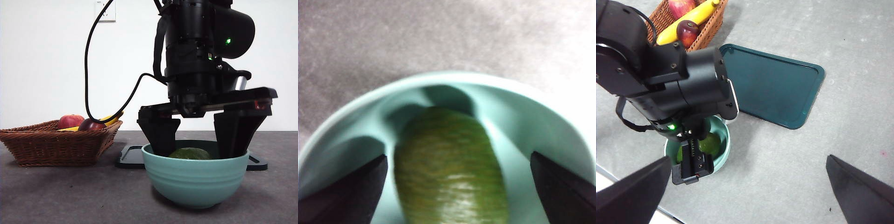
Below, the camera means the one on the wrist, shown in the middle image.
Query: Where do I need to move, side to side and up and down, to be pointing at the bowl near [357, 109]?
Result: 2.1 in left; 1.1 in up.
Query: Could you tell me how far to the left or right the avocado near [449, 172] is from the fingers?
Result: 0.2 in left.
